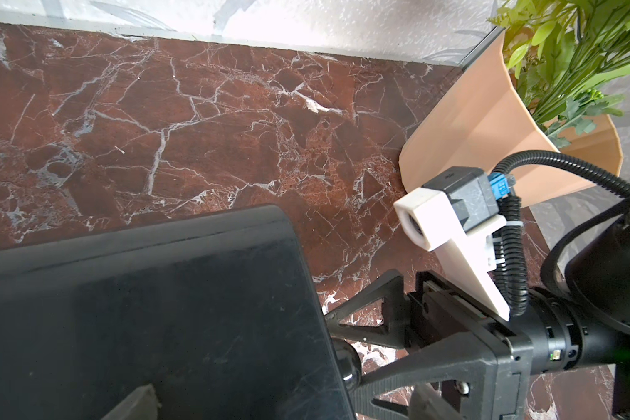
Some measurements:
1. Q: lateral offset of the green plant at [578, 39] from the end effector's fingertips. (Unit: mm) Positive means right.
294
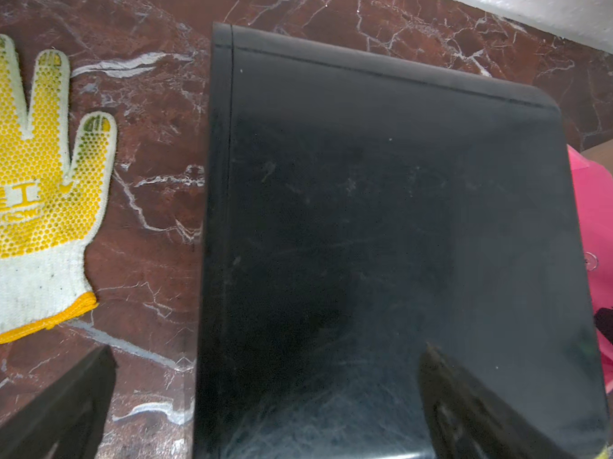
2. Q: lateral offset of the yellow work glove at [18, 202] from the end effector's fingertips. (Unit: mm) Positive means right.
-199
